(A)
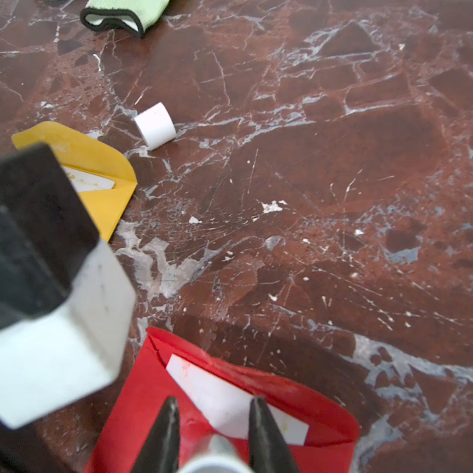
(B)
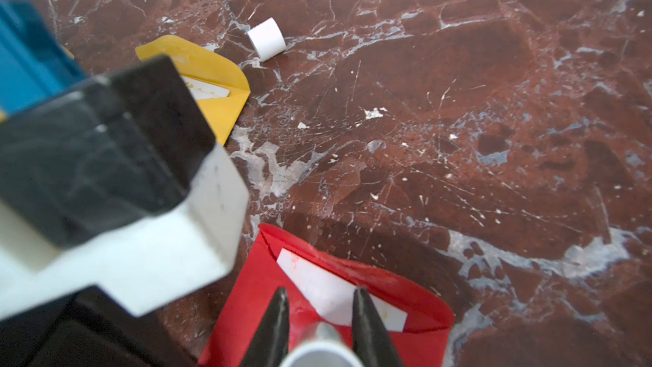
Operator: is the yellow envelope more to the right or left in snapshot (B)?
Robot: left
